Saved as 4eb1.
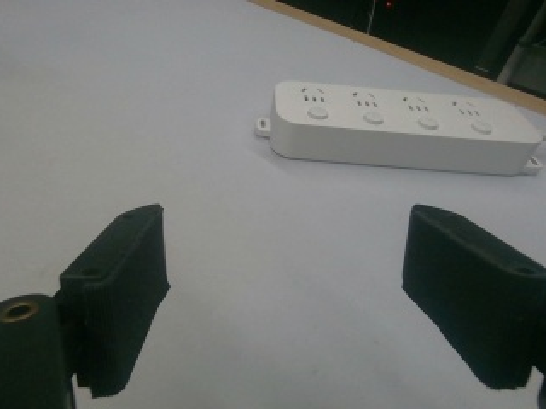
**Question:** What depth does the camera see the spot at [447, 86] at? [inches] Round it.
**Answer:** Around 16 inches

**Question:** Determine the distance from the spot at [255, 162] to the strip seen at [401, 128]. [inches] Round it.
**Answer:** Around 4 inches

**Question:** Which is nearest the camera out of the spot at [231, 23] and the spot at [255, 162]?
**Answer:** The spot at [255, 162]

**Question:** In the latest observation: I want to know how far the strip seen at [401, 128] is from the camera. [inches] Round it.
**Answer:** Around 11 inches

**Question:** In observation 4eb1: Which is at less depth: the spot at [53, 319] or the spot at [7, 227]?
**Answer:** The spot at [53, 319]

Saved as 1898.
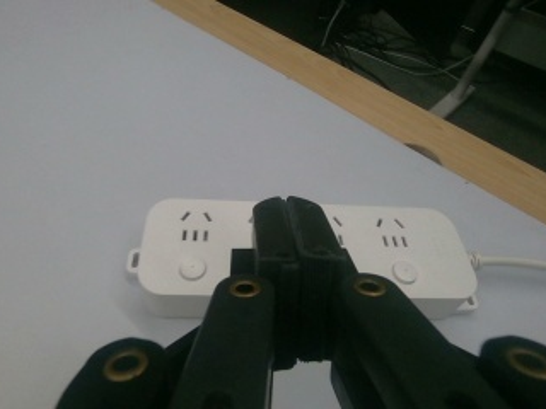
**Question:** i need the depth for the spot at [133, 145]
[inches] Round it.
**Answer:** Around 12 inches

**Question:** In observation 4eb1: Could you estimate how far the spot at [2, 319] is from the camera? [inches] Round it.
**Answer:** Around 2 inches

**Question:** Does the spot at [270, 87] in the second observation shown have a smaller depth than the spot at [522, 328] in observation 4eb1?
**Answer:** No

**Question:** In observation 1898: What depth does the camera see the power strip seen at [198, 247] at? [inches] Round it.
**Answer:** Around 8 inches

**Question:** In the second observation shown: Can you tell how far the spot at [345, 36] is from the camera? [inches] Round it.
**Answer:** Around 71 inches

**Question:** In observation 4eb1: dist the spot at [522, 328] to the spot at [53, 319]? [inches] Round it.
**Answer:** Around 3 inches

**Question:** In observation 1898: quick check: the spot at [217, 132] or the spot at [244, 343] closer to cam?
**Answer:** The spot at [244, 343]

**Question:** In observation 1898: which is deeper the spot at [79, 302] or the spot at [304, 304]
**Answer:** The spot at [79, 302]

